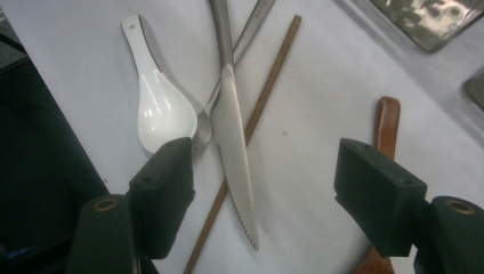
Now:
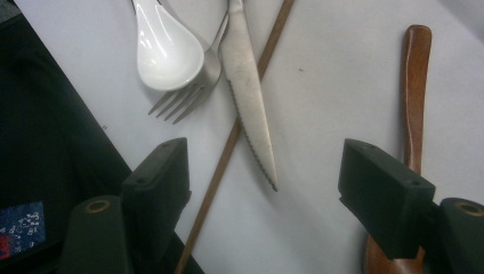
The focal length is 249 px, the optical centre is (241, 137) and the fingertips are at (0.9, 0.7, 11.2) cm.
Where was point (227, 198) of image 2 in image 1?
[214, 252]
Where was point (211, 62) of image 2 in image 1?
[203, 125]
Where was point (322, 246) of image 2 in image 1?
out of view
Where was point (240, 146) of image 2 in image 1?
[226, 204]
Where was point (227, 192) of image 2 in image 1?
[214, 246]
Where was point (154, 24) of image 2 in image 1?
[154, 90]
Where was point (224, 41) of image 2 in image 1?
[215, 106]
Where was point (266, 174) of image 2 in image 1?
[248, 234]
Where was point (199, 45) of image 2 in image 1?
[192, 109]
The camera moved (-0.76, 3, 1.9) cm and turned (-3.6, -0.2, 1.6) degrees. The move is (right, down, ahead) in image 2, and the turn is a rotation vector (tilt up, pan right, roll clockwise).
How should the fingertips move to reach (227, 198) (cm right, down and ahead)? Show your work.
Same point in image 1: (214, 252)
Lens distortion: small
Corrected for the turn = (214, 252) rotated by (3.6, 0.2, -1.6) degrees = (219, 234)
Disparity in y = 234 - 198 = 36 px
Pixels from centre = 234 - 137 = 97 px
Depth = (focal length * move down - pixels from centre * move ahead) / disparity = (249 * 3 - 97 * 1.9) / 36 = (747 - 184.3) / 36 = 562.7 / 36 = 15.6 cm
Right of the camera = (x - centre x) * depth / focal length = (227 - 241) * 15.6 / 249 = -0.9 cm
Down from the camera = (y - centre y) * depth / focal length = (198 - 137) * 15.6 / 249 = 3.8 cm
Offset = (right, down, depth) - fingertips = (-0.9, 3.8, 15.6) - (0.9, 0.7, 11.2) = (-1.8, 3.1, 4.4) cm
If I closed now, would that point be between the fingertips? no
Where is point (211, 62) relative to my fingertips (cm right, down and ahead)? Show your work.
Same point in image 1: (203, 125)
Lens distortion: small
Corrected for the turn = (203, 125) rotated by (3.6, 0.2, -1.6) degrees = (203, 110)
Disparity in y = 110 - 62 = 48 px
Pixels from centre = 110 - 137 = -27 px
Depth = (focal length * move down - pixels from centre * move ahead) / disparity = (249 * 3 - (-27) * 1.9) / 48 = (747 - (-51.3)) / 48 = 798.3 / 48 = 16.6 cm
Right of the camera = (x - centre x) * depth / focal length = (211 - 241) * 16.6 / 249 = -2.0 cm
Down from the camera = (y - centre y) * depth / focal length = (62 - 137) * 16.6 / 249 = -5.0 cm
Offset = (right, down, depth) - fingertips = (-2.0, -5.0, 16.6) - (0.9, 0.7, 11.2) = (-2.9, -5.7, 5.4) cm
If I closed now, would that point be between the fingertips? no
